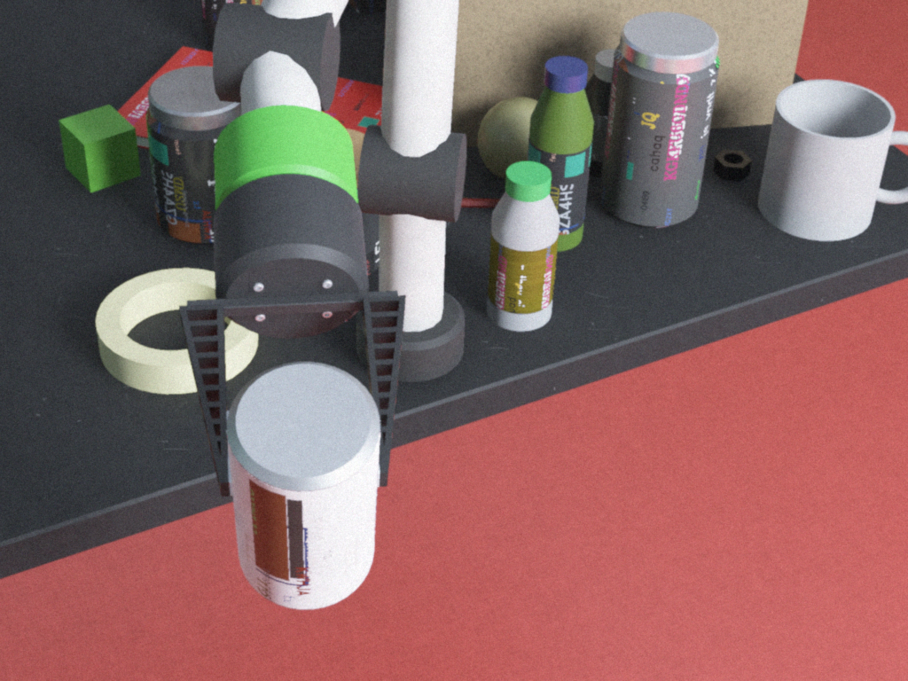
I want to know how far the nut @ (732,165) is from the camera. Report lengths in cm.
approx. 125.4 centimeters
Identify the one closer to the camera: the point at (382,10) or the point at (384,253).
the point at (384,253)
Report the depth value at the bottle @ (523,250). Report lengths in cm.
approx. 105.8 centimeters
Find the depth of the point at (400,173). Report lengths in cm.
approx. 96.2 centimeters
Is the point at (166,116) less than 80 centimeters out from the lens?
no
How far away from the viewer does the point at (757,596) sit (cm)?
approx. 187.1 centimeters
So how far is the nut @ (732,165) from the point at (166,116) (cm)?
approx. 45.2 centimeters
